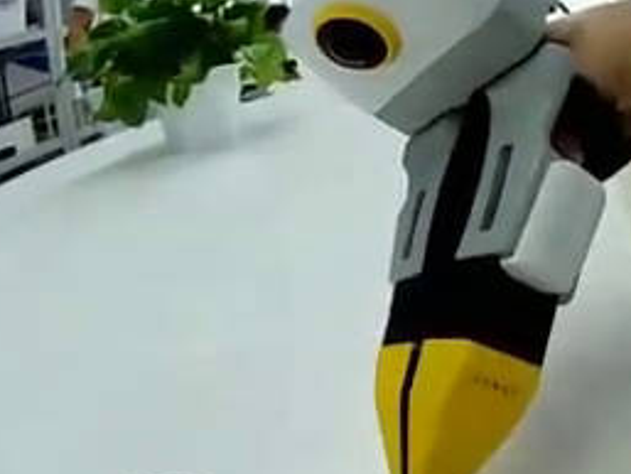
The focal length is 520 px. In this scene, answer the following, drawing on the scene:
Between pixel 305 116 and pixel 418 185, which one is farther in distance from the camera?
pixel 305 116

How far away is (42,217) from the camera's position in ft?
2.053

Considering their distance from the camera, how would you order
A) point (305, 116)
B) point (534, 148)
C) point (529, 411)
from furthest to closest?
1. point (305, 116)
2. point (529, 411)
3. point (534, 148)

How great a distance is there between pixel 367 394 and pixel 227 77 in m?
0.712

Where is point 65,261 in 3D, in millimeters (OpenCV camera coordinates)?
(-230, 13, 436)

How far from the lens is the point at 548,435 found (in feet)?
0.542

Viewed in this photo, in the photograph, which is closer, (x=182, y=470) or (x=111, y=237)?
(x=182, y=470)

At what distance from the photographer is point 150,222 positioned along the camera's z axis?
494mm

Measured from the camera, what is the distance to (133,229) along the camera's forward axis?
48.3 centimetres

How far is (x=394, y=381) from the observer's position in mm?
143

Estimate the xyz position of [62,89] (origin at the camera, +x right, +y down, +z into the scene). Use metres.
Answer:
(-1.253, -0.739, 2.252)

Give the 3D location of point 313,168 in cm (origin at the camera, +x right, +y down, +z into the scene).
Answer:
(-0.4, -7.7, 57.9)

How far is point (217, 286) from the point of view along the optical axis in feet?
1.085

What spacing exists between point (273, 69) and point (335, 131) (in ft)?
0.462

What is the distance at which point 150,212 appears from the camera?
525 mm

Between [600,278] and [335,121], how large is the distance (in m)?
0.668

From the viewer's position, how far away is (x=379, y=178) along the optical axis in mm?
508

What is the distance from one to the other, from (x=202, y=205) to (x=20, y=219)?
1.110 feet

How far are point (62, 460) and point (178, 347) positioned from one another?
0.090m

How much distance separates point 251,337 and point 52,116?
281.7 cm

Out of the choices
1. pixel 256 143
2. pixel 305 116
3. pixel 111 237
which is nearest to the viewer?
pixel 111 237

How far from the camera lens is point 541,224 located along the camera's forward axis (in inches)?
4.51

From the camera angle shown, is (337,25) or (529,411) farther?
(529,411)
